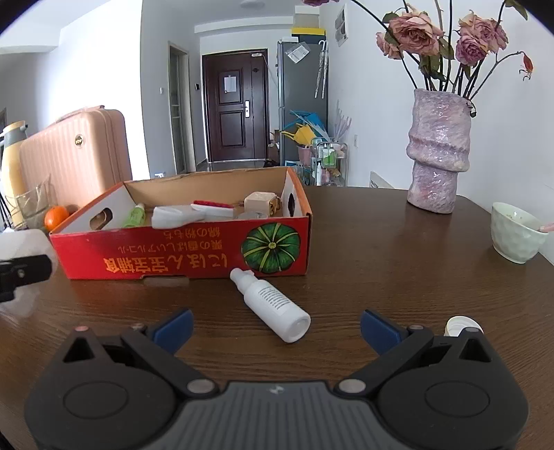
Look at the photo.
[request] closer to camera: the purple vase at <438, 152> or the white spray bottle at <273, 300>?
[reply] the white spray bottle
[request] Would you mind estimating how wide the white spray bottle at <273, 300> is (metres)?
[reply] 0.028 meters
